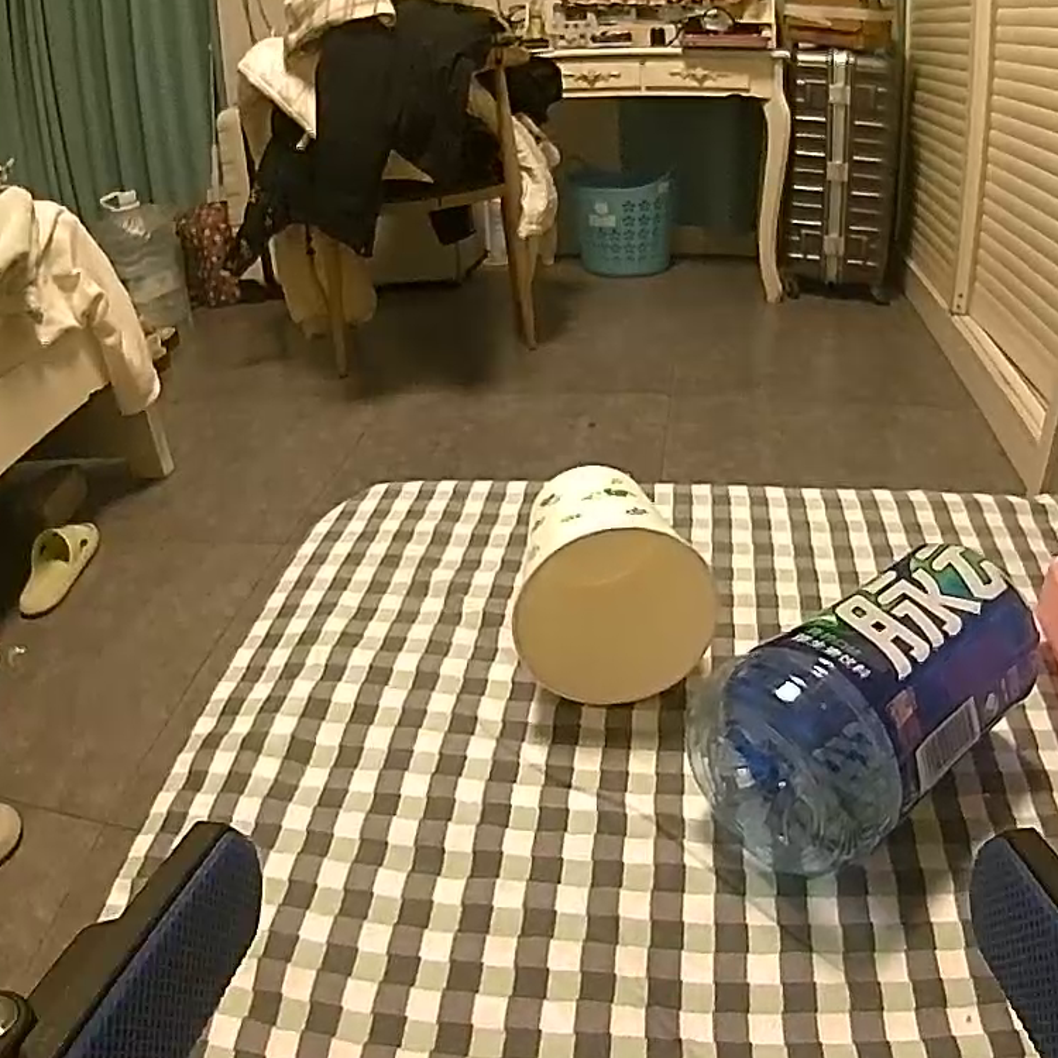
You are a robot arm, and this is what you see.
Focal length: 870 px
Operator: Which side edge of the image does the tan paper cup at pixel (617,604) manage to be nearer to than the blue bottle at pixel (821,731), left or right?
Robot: left
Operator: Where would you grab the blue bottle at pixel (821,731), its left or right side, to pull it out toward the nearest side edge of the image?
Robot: right
